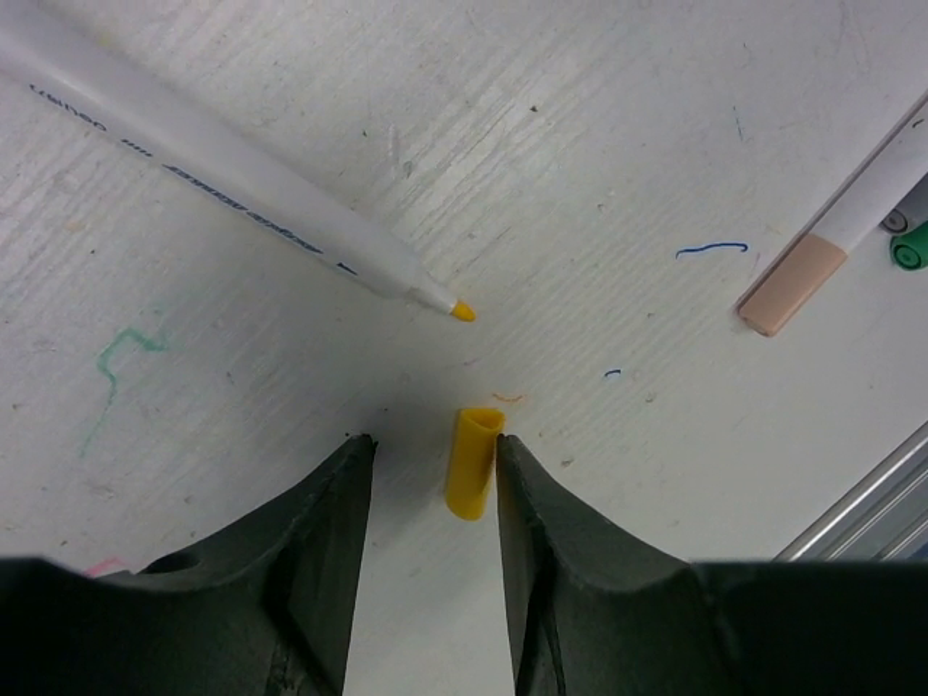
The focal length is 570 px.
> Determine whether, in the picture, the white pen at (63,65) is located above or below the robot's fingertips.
Above
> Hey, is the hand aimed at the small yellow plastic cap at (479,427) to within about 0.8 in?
Yes
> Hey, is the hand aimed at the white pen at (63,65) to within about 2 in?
No
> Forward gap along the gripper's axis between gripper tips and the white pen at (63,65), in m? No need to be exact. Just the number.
0.02
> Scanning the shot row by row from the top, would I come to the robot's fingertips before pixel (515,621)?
Yes
